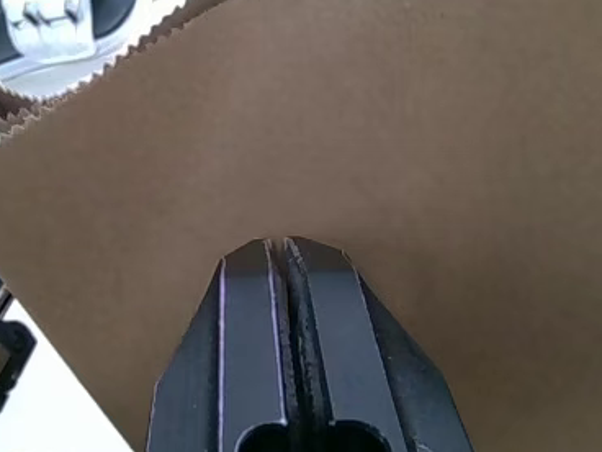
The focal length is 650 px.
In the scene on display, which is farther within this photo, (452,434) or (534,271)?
(534,271)

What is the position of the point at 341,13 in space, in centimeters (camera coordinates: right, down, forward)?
(0.5, -2.9, 8.9)

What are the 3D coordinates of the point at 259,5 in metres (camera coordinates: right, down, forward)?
(-0.006, -0.030, 0.089)

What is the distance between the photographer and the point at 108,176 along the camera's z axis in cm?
9.6

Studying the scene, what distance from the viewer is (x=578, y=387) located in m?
0.106

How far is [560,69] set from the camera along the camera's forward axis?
90 mm

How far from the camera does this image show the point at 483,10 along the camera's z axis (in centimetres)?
8.8

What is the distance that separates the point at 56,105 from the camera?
0.300 feet

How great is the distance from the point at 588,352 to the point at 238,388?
0.207 ft

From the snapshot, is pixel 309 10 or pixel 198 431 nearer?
pixel 198 431

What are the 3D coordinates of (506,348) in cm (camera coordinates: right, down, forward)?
(3.1, 1.9, 10.4)

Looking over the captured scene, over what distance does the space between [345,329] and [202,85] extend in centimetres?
4.2

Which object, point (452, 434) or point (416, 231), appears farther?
point (416, 231)

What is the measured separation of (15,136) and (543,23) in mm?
76

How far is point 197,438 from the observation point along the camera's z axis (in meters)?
0.062

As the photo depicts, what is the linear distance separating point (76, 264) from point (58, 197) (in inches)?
0.44

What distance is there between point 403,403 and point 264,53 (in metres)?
0.051

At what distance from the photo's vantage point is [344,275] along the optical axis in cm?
8.6

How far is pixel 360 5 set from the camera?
88 millimetres

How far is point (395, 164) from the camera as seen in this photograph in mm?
96
